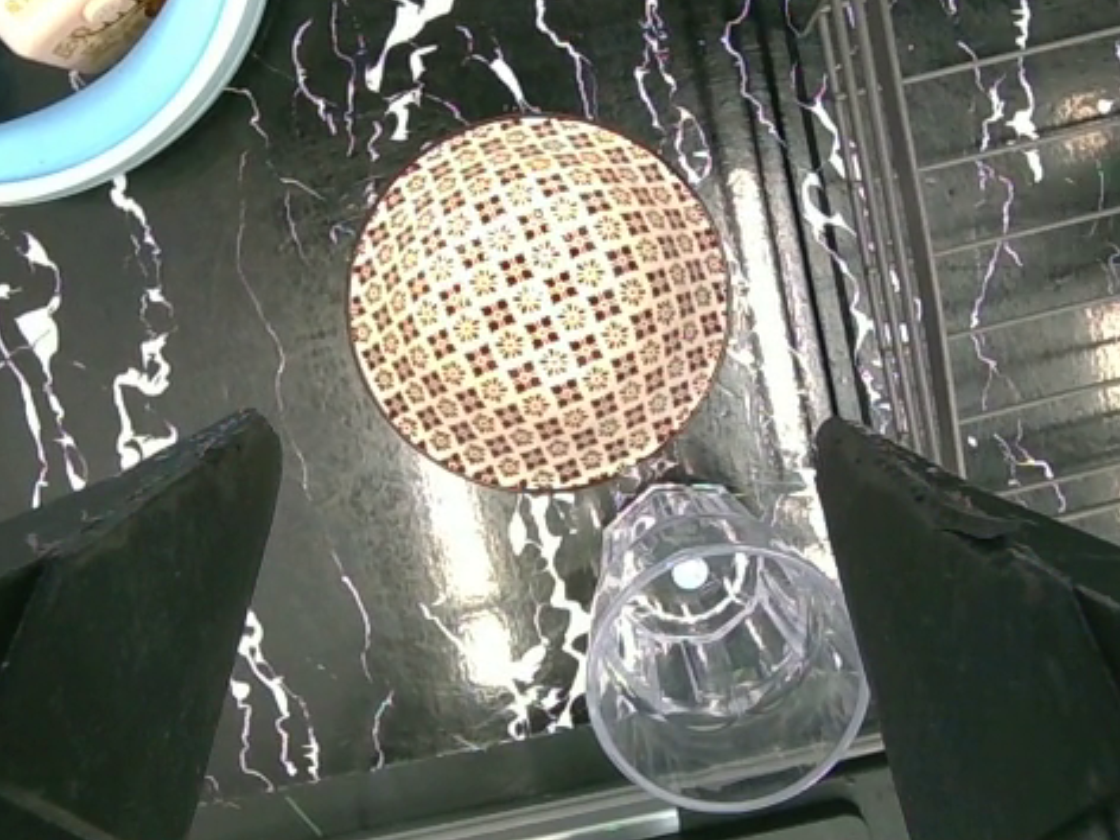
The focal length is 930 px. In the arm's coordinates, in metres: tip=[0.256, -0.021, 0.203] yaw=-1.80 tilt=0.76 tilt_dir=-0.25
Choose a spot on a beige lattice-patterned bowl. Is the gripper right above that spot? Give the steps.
Beige lattice-patterned bowl: at (542, 276)
Going straight down, the gripper lands at: (547, 338)
Gap right in the image ≈ -0.001 m
Gap up in the image ≈ 0.018 m
Image right, in the arm's axes = (cos(yaw), sin(yaw)) = (cos(-1.80), sin(-1.80)) = (-0.227, -0.974)
Image up, in the arm's axes = (-sin(yaw), cos(yaw)) = (0.974, -0.227)
Move = gap right * image right + gap up * image up = -0.001 * (-0.227, -0.974) + 0.018 * (0.974, -0.227) = (0.018, -0.003) m
Target = tip + move = (0.256, -0.021) + (0.018, -0.003) = (0.274, -0.024) m
Distance to move = sqrt(0.018^2 + (-0.003)^2) = 0.018 m
Lined up (within 0.02 m)? 0.018 < 0.02, so yes
